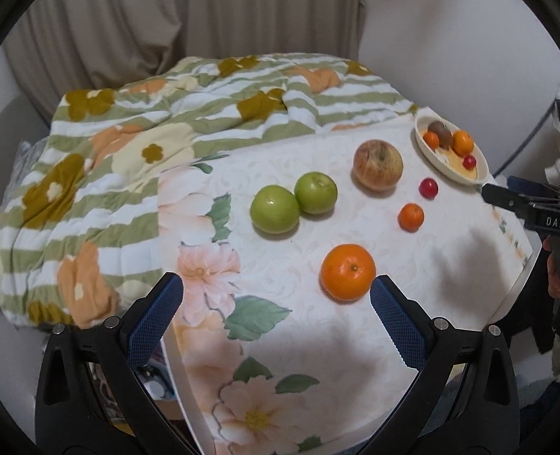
(1) At what distance from the camera does the surface at <406, 358> appear in cm?
Solution: About 6.8 cm from the camera.
(2) At what distance from the camera does the surface at <282, 54> appear in cm?
Solution: About 99.7 cm from the camera.
(3) At what distance from the camera does the surface at <266, 48> appear in cm?
Solution: About 105.2 cm from the camera.
(4) At what distance from the camera does the surface at <193, 120> appear in cm?
Solution: About 61.5 cm from the camera.
(5) At what distance from the camera does the surface at <148, 116> appear in cm?
Solution: About 64.0 cm from the camera.
